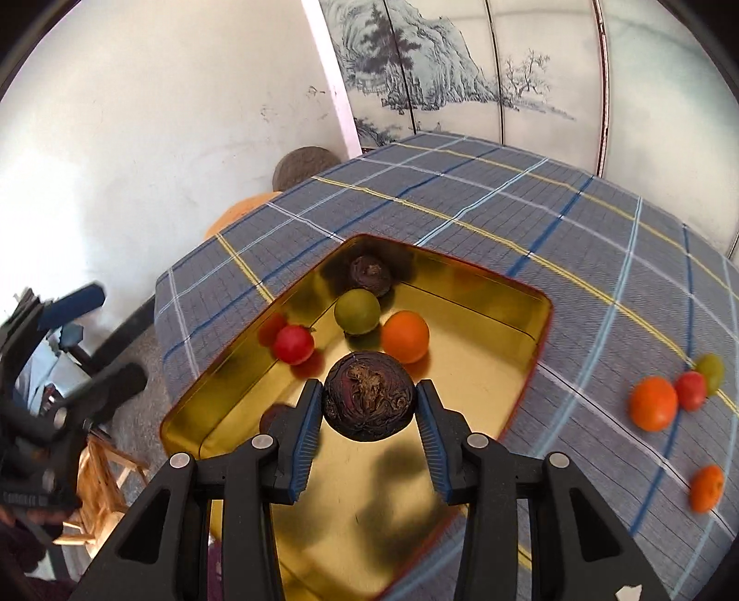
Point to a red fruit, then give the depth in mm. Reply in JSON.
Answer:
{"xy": [294, 345], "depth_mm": 208}

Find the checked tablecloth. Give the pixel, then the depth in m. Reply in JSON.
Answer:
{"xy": [508, 222], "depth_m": 0.298}

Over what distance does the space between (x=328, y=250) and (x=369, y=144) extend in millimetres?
1582

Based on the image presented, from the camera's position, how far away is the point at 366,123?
1.435 m

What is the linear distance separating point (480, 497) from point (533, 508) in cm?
2.4

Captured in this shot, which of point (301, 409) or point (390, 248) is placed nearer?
point (301, 409)

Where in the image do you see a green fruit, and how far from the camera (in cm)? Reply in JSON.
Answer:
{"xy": [357, 311], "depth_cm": 21.2}

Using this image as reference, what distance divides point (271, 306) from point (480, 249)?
0.690 ft

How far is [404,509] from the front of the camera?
0.140 meters

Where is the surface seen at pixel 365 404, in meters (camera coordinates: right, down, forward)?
(-0.001, 0.033, 0.102)

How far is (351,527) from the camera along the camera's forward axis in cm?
13.7

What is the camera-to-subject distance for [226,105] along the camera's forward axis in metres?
1.067

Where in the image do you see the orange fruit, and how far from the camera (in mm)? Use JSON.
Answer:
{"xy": [405, 336], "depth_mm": 189}

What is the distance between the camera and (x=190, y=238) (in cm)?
135.8

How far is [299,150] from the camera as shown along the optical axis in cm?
144.5

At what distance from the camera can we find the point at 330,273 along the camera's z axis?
24.3 cm

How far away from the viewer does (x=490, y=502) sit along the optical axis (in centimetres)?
4.9

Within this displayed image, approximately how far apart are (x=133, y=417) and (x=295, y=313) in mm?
1456

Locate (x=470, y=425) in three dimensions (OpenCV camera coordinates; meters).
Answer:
(0.067, 0.072, 0.166)

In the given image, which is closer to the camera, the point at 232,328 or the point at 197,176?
the point at 232,328

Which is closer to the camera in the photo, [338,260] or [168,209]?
[338,260]
